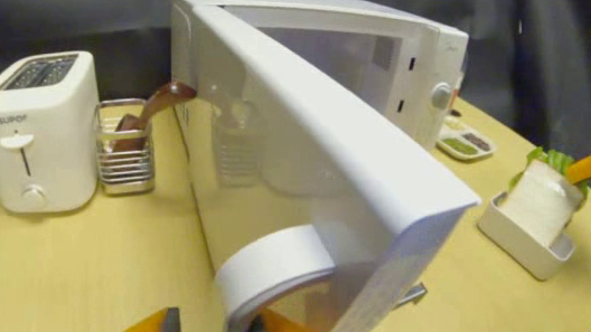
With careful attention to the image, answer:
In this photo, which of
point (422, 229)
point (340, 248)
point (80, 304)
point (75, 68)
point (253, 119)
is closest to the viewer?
point (422, 229)

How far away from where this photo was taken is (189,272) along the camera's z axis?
0.352m

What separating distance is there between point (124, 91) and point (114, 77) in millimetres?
42

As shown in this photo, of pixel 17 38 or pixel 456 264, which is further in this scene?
pixel 17 38

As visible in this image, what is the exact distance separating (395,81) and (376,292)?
1.627 ft

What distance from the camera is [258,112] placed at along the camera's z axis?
0.187m

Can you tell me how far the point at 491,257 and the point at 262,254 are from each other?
0.446 meters

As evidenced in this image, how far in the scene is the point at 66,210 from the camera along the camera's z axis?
382 mm

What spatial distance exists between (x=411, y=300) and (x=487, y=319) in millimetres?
113

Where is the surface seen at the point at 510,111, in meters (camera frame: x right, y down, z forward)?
(0.867, -0.229, 1.213)

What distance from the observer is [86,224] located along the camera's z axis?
1.226 ft

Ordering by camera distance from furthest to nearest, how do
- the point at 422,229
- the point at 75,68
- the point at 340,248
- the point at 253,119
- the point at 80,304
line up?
the point at 75,68, the point at 80,304, the point at 253,119, the point at 340,248, the point at 422,229

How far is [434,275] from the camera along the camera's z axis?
0.399 m

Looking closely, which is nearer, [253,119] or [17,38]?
[253,119]

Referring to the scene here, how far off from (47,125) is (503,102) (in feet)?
4.589

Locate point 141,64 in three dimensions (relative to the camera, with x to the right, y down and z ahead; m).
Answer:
(-0.309, -0.243, 0.663)

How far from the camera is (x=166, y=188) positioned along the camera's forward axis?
466 millimetres

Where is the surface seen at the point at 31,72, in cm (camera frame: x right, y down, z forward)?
(-33.9, -14.5, 36.2)

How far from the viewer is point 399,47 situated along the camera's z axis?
0.516m

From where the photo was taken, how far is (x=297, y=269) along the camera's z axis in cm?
12.3

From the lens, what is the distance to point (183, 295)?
1.059 feet

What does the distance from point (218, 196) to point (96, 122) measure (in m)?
0.256

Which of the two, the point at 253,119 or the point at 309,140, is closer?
the point at 309,140
